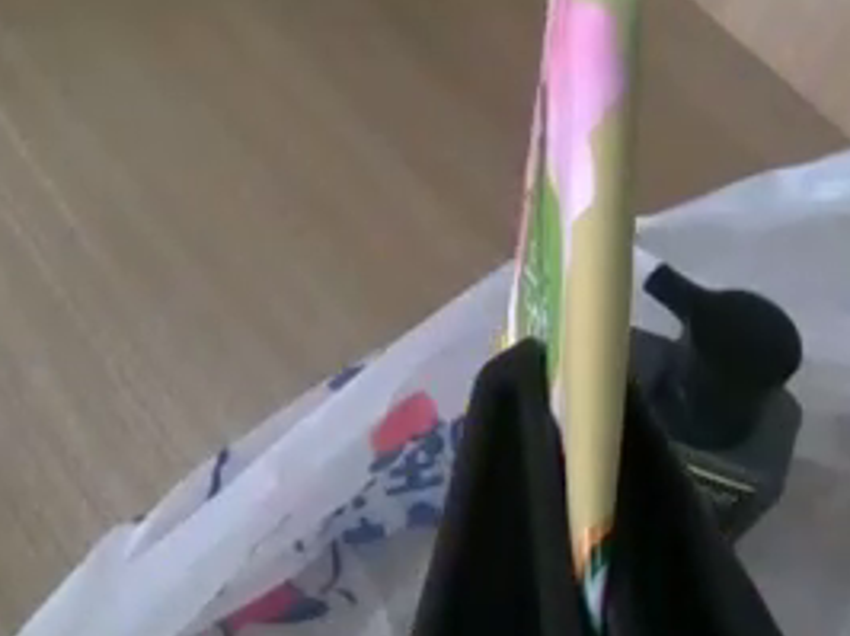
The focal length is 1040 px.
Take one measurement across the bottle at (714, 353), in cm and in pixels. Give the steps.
True size ≈ 6.9 cm
Endpoints: (664, 267), (785, 474)
Size in the image = √((785 − 664)² + (474 − 267)²) = 240 px
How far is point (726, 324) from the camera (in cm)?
26.6
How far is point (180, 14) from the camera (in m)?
0.45
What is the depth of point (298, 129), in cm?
42.9
